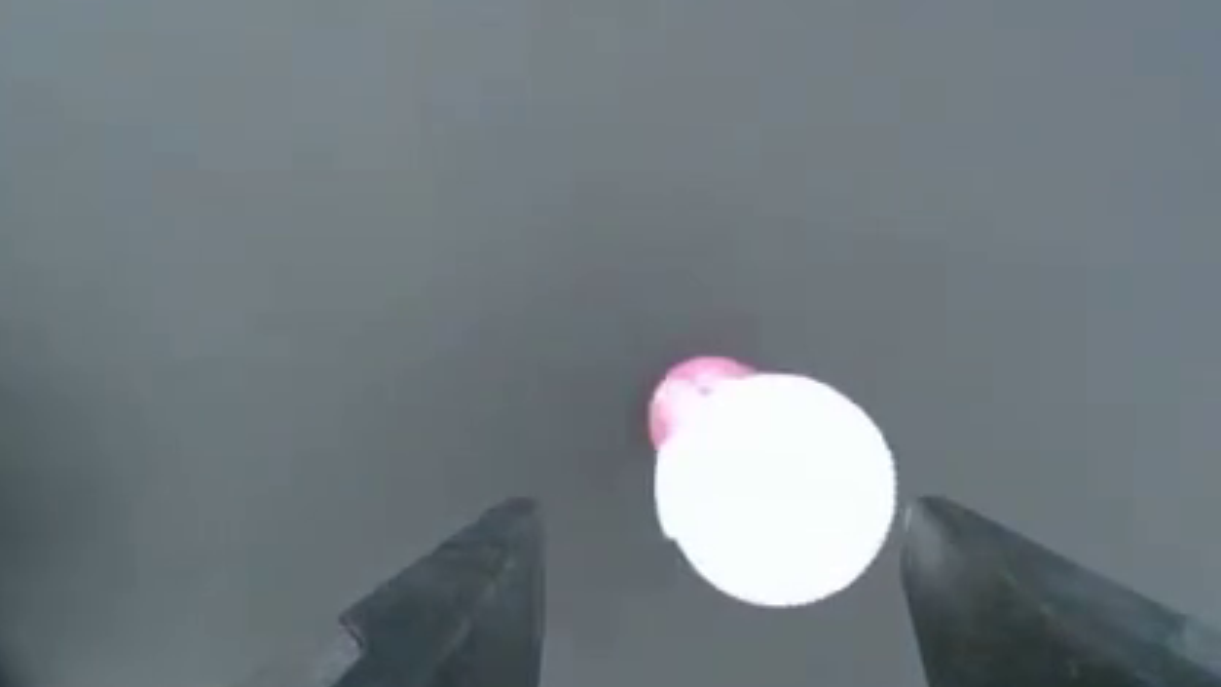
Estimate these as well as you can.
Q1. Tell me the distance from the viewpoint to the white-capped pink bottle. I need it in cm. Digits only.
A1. 9.5

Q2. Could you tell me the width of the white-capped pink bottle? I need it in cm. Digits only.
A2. 2.5

